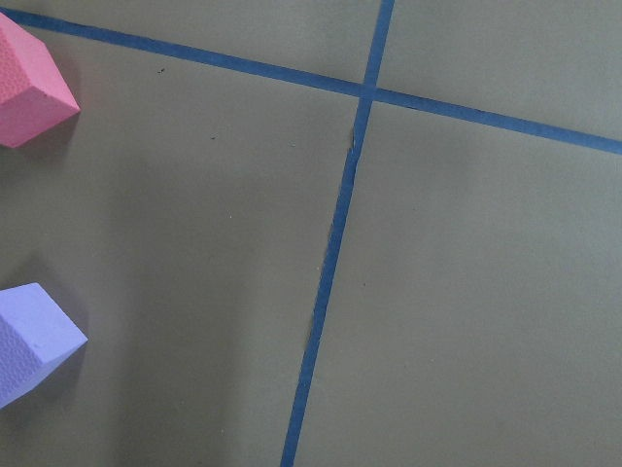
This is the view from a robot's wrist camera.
The surface at <378, 33> lies at roughly 34.6 cm from the camera.
The range from the camera to the surface at <24, 338> is 28.7 cm.
The straight-line distance between the surface at <24, 338> and the surface at <466, 311> is 31.3 cm.
Seen from the camera, the surface at <244, 230> lies at a depth of 34.9 cm.
The depth at the surface at <466, 311> is 35.3 cm.
The direct distance between the surface at <195, 91> and the surface at <244, 230> works out to 11.3 cm.
